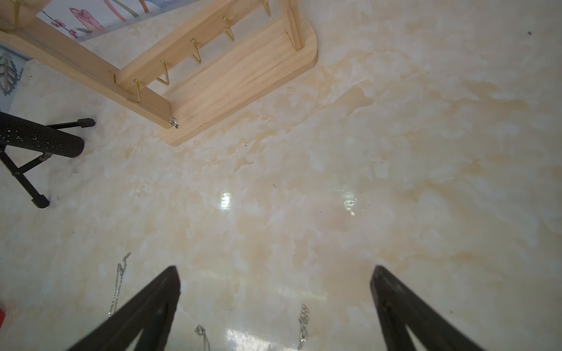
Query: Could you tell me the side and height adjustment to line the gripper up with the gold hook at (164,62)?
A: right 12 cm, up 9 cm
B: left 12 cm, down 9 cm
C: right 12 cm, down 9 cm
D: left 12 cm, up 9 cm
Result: D
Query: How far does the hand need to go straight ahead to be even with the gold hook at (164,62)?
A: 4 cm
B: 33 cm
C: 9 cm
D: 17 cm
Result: D
